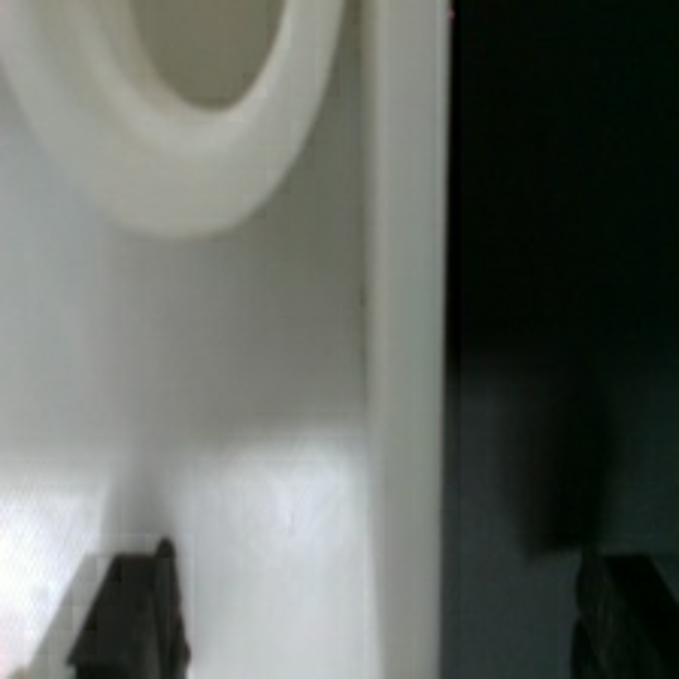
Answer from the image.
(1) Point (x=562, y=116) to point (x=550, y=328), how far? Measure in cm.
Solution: ~2.0 centimetres
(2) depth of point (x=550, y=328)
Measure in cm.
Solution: ~8.3 centimetres
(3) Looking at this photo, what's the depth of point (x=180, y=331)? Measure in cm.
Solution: ~7.7 centimetres
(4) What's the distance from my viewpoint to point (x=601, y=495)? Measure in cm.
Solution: ~9.0 centimetres
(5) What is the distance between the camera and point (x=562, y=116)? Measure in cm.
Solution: ~7.6 centimetres
